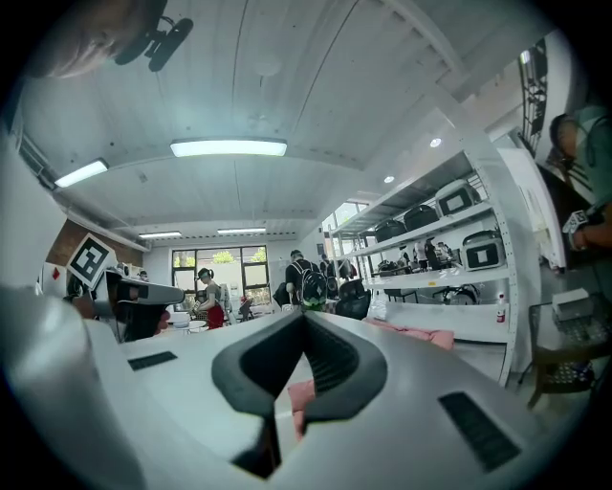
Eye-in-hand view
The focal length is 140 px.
**need distance pixel x=423, y=315 to pixel x=395, y=316
Measure in m. A rough figure will do.**
0.3m

**How far apart are pixel x=367, y=166 and pixel x=428, y=246 in real space, point to point (m)? A rough figure will do.**
Close to 2.1m.

**How far do you reckon pixel x=341, y=165 is from pixel x=190, y=270 (m)? A rough figure will do.**
About 5.6m.

**Which one is closer to the lens, pixel x=423, y=315 or pixel x=395, y=316, in this image?**
Pixel x=423, y=315, by the look of it.

**Depth-wise, pixel x=367, y=166 or pixel x=428, y=246: which comes first?**
Pretty sure it's pixel x=367, y=166.

**What distance separates pixel x=190, y=270 from the camera (m)? A rough figure will do.**
4.3m.

